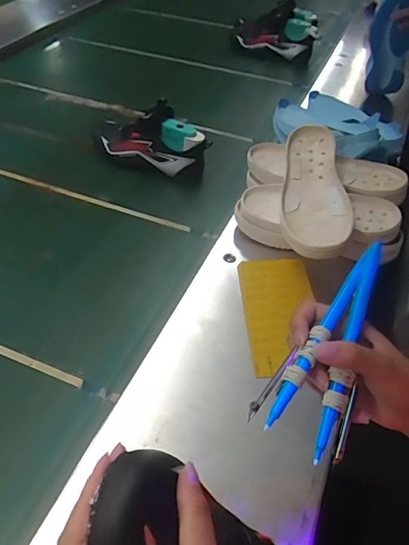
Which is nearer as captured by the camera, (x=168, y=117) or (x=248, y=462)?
(x=248, y=462)

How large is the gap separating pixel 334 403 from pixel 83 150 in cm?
72.4

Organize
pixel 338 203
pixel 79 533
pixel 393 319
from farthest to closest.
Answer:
pixel 393 319
pixel 338 203
pixel 79 533

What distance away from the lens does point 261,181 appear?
69.8 centimetres

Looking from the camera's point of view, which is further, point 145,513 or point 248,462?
point 248,462

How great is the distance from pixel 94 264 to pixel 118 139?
272mm

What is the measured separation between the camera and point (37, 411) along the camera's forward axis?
51.0cm

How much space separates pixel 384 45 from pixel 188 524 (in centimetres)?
93.8

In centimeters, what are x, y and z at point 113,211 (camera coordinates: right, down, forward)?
(-15.5, -10.5, 75.7)

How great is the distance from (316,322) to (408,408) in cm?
8.9

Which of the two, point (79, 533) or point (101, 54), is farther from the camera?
point (101, 54)

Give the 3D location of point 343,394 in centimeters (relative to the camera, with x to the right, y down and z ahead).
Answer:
(9.7, 8.5, 30.1)

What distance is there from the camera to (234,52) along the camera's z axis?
1216 millimetres

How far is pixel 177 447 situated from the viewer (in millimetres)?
458

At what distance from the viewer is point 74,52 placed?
4.071 ft

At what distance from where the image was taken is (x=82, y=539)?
0.664 feet

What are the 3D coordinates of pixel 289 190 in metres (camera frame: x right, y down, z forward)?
(0.123, -0.118, 0.628)

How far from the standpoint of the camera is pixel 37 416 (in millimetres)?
507

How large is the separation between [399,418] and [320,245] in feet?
0.869

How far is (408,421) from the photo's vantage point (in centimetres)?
32.3

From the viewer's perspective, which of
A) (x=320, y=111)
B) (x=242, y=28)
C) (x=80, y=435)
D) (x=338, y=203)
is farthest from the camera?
(x=242, y=28)

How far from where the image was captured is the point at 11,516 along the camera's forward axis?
17.70 inches

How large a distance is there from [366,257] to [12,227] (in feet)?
1.921
